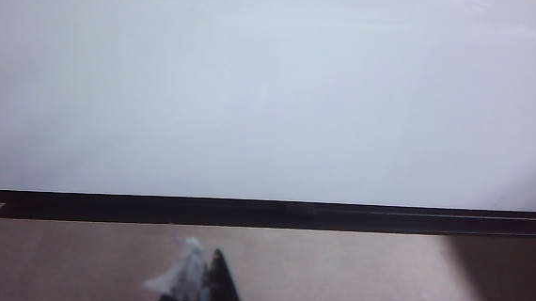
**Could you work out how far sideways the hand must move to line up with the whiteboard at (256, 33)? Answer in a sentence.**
The left/right gap between the gripper fingers and the whiteboard measures 15 mm to the right.

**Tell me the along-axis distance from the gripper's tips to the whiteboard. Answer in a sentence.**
Along the gripper's pointing direction, the whiteboard lies ahead of the fingertips by 297 mm.

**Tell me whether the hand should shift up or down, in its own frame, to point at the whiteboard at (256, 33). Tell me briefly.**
Move the gripper down.

